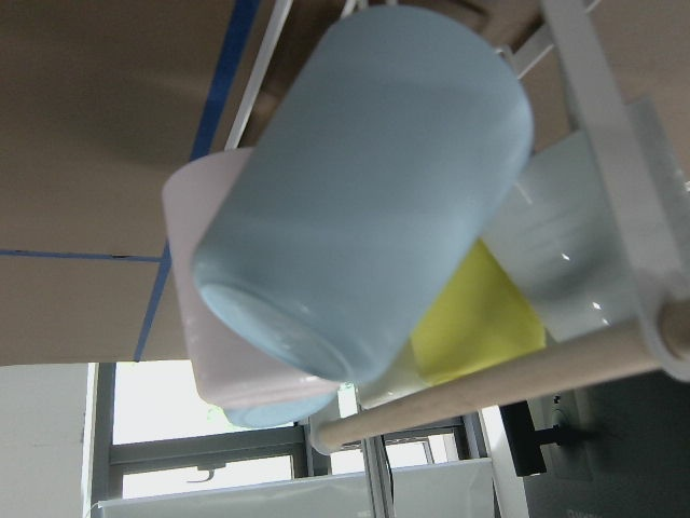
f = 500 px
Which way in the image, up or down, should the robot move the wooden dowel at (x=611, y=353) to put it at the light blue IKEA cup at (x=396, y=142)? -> up
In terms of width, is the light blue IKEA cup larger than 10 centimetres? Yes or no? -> No
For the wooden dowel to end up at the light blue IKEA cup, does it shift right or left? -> left
